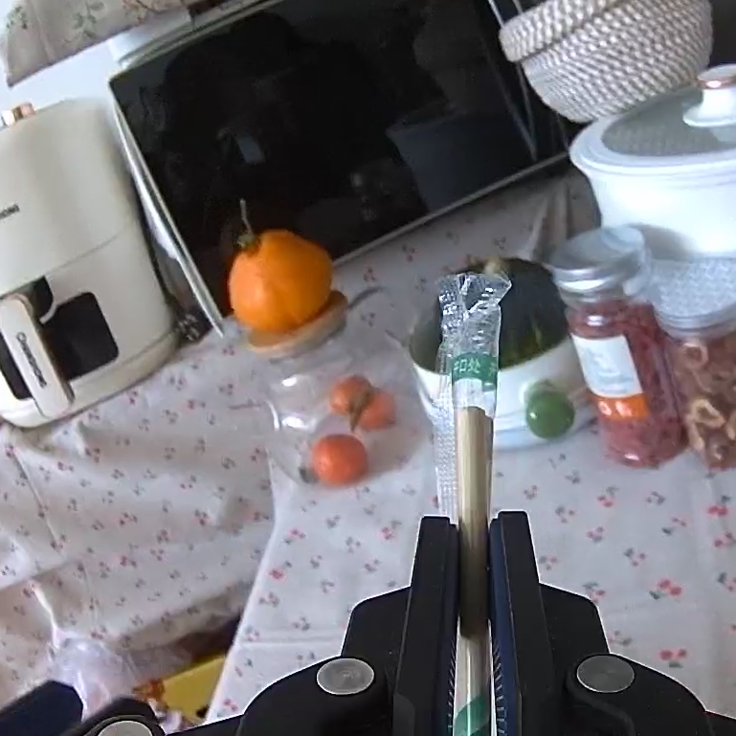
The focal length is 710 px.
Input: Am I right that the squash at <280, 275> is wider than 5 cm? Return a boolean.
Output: True
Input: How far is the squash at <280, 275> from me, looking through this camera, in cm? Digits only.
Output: 50.3
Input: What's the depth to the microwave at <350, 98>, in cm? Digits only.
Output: 61.2
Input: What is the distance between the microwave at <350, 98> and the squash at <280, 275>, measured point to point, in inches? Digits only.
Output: 8.1
